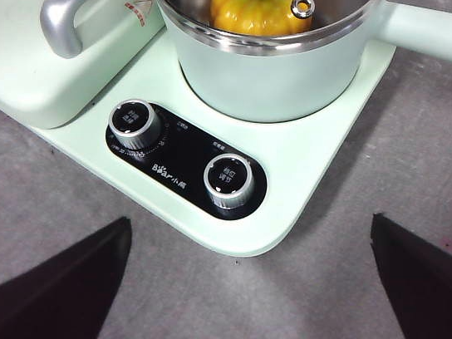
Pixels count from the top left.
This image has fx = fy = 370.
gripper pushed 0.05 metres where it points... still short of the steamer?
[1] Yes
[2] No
[1] Yes
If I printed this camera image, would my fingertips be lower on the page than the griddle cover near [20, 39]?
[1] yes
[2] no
[1] yes
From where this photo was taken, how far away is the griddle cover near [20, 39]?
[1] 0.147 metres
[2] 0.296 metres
[2] 0.296 metres
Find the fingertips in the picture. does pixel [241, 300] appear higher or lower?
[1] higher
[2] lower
[2] lower
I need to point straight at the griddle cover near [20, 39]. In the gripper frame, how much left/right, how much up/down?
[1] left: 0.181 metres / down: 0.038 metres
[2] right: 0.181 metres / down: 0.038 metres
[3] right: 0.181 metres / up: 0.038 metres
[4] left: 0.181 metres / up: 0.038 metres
[4] left: 0.181 metres / up: 0.038 metres
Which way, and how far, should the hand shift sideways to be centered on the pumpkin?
right: 0.005 metres
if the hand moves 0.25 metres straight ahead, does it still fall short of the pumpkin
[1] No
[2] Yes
[1] No
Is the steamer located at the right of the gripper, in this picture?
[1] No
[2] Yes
[2] Yes
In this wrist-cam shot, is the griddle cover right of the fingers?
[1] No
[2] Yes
[1] No
